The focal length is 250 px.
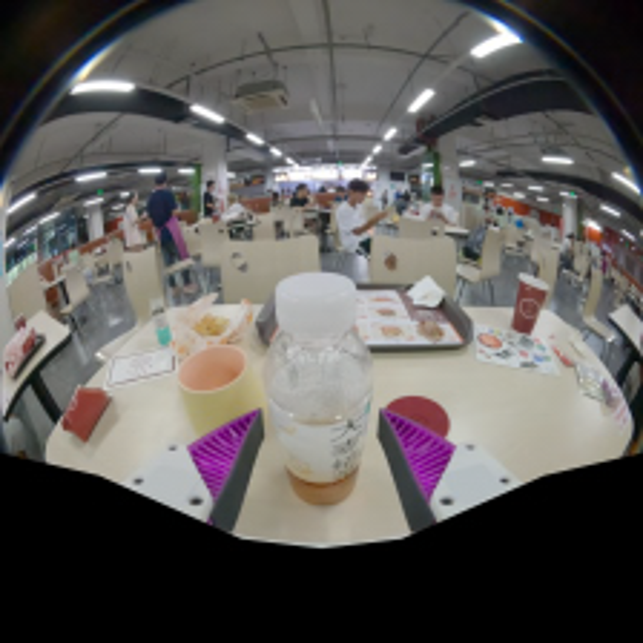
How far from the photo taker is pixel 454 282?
846 millimetres

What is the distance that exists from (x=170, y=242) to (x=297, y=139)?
5726 millimetres

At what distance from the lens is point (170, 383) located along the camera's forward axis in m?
0.349

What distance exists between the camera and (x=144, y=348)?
1.417 ft

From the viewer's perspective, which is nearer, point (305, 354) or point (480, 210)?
point (305, 354)

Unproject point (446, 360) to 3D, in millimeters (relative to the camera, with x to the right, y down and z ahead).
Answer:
(214, 68, 391)

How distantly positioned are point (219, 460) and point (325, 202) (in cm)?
562.5

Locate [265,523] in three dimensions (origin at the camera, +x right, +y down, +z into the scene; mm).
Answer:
(-53, 191, 171)

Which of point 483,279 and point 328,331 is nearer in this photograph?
point 328,331

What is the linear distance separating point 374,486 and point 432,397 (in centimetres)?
16.1

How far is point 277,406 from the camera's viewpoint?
13.2 cm

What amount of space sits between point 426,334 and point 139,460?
1.695ft

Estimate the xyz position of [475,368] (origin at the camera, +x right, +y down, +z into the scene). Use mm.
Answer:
(259, 81, 362)

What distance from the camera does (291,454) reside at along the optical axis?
5.90 inches

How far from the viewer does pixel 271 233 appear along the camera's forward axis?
330.6 centimetres

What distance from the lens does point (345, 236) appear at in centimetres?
248.2

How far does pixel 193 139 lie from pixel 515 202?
9355 mm

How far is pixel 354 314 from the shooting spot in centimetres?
12.4

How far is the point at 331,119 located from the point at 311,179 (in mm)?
2510

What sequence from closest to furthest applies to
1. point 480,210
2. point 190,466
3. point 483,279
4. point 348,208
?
1. point 190,466
2. point 483,279
3. point 348,208
4. point 480,210

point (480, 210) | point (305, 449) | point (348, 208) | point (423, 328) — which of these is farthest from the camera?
point (480, 210)

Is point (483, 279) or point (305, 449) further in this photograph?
point (483, 279)

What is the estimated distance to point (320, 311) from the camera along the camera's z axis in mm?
112
